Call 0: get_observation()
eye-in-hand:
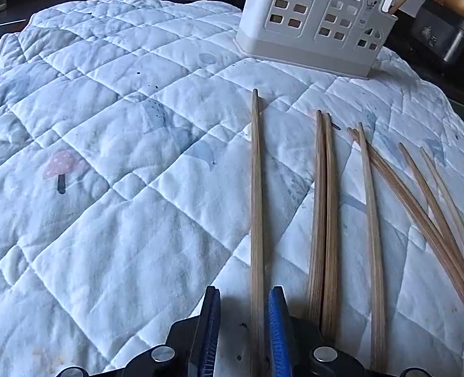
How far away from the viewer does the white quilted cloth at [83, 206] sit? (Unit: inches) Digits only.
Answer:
5.8
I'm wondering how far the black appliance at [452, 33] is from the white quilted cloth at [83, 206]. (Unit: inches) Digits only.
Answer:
43.5
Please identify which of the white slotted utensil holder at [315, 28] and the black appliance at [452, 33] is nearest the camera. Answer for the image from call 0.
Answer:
white slotted utensil holder
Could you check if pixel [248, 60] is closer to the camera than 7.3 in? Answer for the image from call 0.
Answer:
No.
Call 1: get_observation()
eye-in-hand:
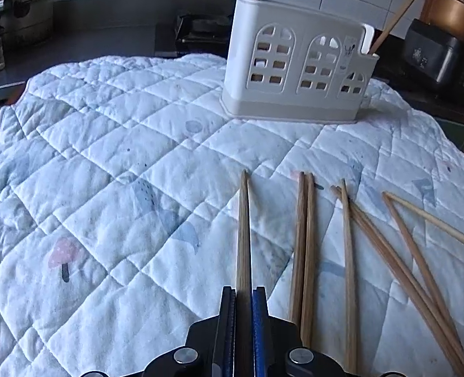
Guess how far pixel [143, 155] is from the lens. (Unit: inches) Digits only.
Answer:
10.8
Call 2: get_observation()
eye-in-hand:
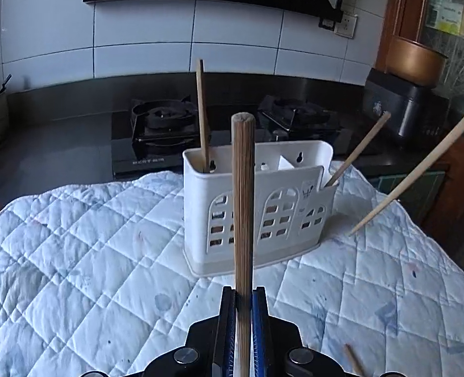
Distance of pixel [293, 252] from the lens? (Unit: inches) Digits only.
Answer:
15.9
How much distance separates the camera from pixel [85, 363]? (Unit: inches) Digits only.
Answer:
9.4
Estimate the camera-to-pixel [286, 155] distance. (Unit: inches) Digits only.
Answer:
15.1
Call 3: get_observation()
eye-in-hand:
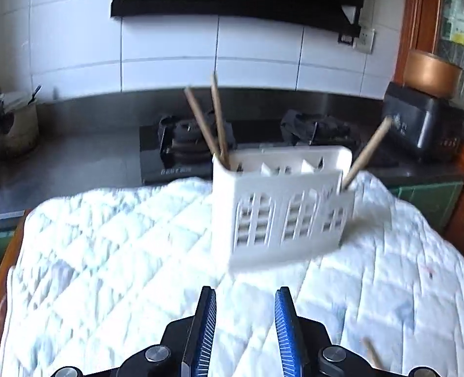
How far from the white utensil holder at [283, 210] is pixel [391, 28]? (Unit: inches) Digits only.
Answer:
49.3
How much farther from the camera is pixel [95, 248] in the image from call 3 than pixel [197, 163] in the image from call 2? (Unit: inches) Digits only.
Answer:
2.8
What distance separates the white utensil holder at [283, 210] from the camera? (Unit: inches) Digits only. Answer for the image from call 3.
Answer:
13.9
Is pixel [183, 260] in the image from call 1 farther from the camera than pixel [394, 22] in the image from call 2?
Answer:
No.
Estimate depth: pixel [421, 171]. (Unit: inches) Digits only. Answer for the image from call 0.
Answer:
9.8
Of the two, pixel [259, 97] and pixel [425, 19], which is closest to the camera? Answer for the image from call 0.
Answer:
pixel [259, 97]
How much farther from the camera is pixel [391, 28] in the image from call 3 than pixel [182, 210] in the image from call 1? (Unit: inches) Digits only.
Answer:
34.3
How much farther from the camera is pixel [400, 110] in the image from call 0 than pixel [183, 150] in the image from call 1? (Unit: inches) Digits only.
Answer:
2.2
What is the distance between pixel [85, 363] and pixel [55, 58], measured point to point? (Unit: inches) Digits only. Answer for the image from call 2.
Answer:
36.2
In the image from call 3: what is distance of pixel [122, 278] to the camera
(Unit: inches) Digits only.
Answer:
14.1
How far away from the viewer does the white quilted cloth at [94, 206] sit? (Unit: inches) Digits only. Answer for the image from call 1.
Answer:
8.6
